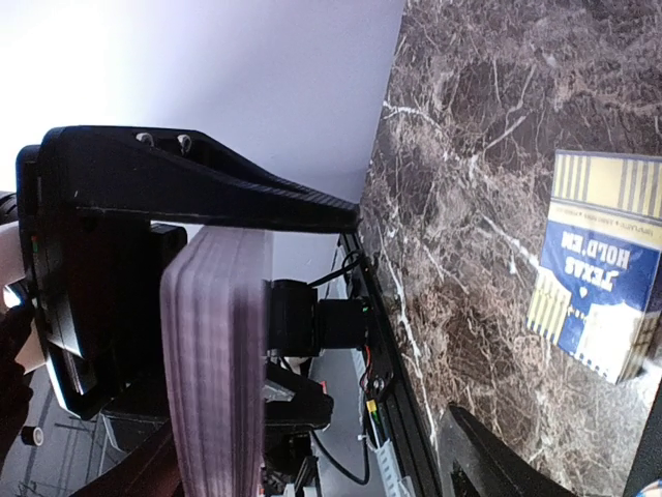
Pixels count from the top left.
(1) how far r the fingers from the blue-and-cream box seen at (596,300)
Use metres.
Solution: About 0.121 metres.
